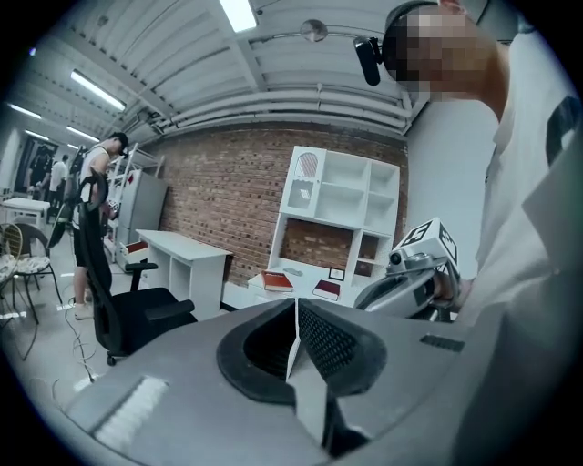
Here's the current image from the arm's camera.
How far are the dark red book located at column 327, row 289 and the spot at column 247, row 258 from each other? Approximately 1.03m.
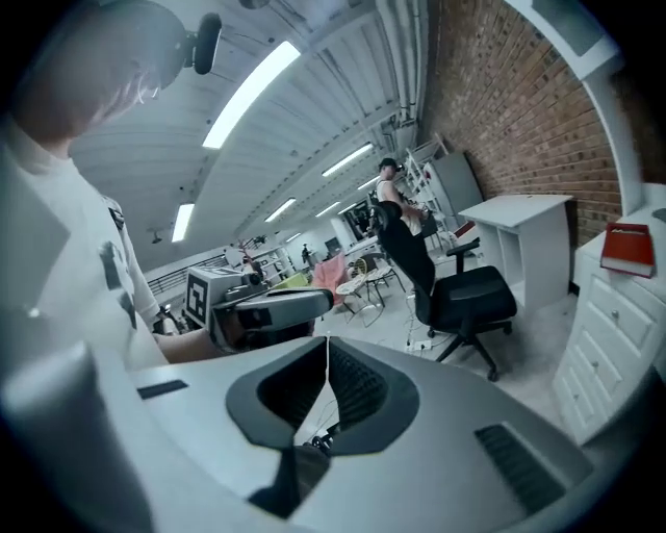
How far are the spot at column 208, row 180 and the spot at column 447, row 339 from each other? Approximately 3.57m.
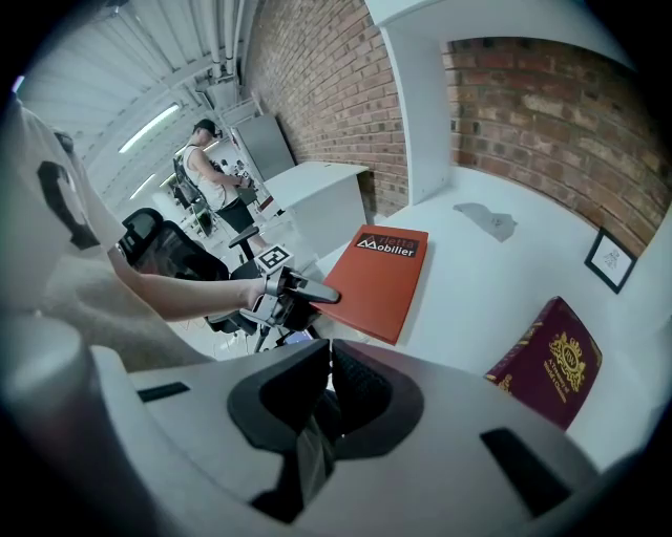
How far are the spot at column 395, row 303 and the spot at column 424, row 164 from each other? Approximately 0.43m.
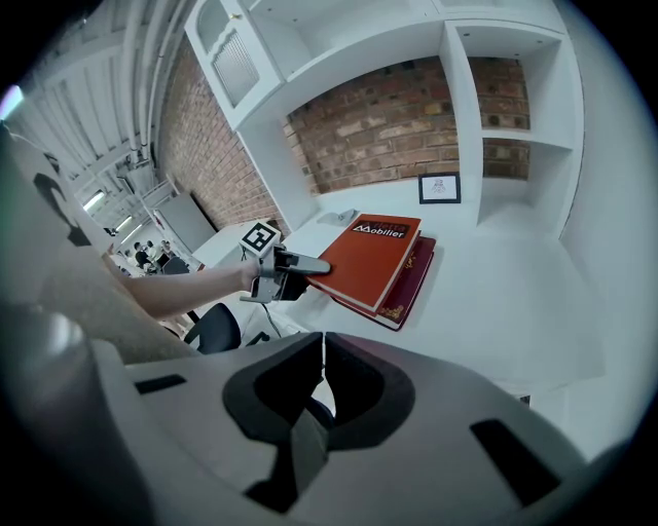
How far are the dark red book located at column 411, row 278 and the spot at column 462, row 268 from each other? Approximately 0.14m.
